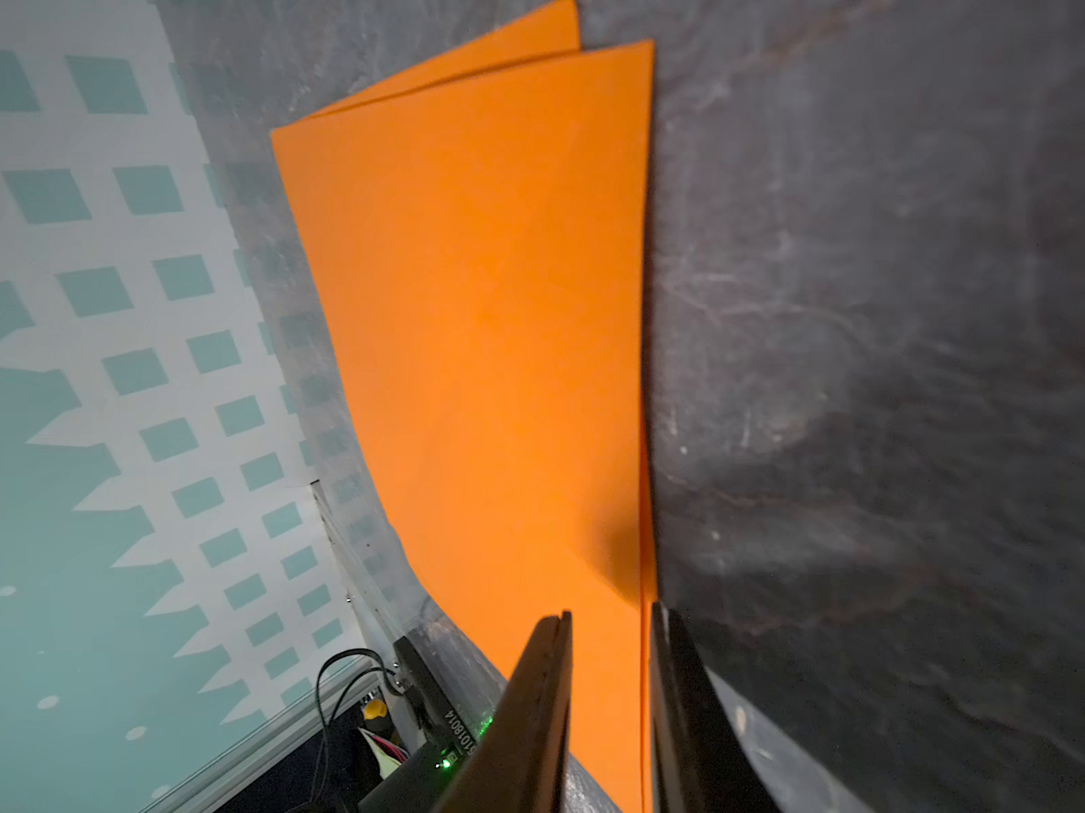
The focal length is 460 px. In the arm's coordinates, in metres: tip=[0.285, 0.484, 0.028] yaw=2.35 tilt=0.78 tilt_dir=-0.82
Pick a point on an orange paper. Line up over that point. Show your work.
Orange paper: pixel (466, 193)
Going straight down, the gripper lands at: (639, 620)
Gap right in the image ≈ -0.051 m
Gap up in the image ≈ 0.080 m
Image right, in the arm's axes = (cos(yaw), sin(yaw)) = (cos(2.35), sin(2.35)) = (-0.703, 0.711)
Image up, in the arm's axes = (-sin(yaw), cos(yaw)) = (-0.711, -0.703)
Move = gap right * image right + gap up * image up = -0.051 * (-0.703, 0.711) + 0.080 * (-0.711, -0.703) = (-0.021, -0.093) m
Target = tip + move = (0.285, 0.484) + (-0.021, -0.093) = (0.264, 0.391) m
Length of the move = sqrt((-0.021)^2 + (-0.093)^2) = 0.095 m
Already lined up (within 0.02 m)? 0.095 >= 0.02, so no
